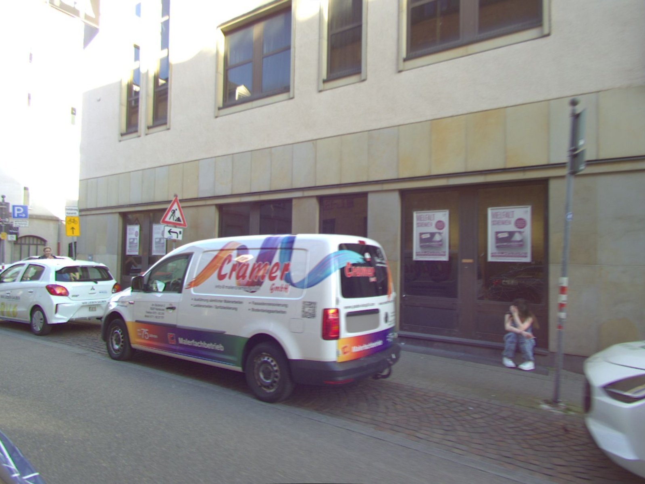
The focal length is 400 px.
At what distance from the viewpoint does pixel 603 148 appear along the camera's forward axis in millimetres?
5938

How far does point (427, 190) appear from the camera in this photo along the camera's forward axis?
7.17 metres

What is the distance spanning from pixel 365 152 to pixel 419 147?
107cm

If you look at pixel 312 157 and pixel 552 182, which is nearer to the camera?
pixel 552 182

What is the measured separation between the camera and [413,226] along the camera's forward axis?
7.36m

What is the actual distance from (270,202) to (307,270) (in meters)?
5.21

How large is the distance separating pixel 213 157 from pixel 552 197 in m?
7.43

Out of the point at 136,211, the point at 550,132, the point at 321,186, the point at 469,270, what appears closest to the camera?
the point at 550,132

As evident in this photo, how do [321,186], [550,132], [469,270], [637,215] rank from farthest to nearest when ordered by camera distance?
[321,186], [469,270], [550,132], [637,215]

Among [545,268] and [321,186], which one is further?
[321,186]

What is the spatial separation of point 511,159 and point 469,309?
2.43 m

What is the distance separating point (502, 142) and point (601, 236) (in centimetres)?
194

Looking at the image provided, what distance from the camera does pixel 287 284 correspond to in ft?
13.8

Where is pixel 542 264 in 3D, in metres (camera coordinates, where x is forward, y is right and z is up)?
(6.21, 3.36, -0.33)

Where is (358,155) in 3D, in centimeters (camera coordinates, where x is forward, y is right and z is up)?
(783, 70, 164)

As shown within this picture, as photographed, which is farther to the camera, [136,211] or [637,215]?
[136,211]

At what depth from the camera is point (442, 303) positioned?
6983 millimetres

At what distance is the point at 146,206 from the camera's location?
37.4ft

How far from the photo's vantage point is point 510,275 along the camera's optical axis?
21.2ft

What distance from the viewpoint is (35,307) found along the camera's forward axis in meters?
7.96

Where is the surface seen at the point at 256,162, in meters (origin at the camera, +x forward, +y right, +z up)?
(9.21, -1.51, 1.77)

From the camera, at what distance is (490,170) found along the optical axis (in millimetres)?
6467

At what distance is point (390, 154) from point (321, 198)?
1.71m
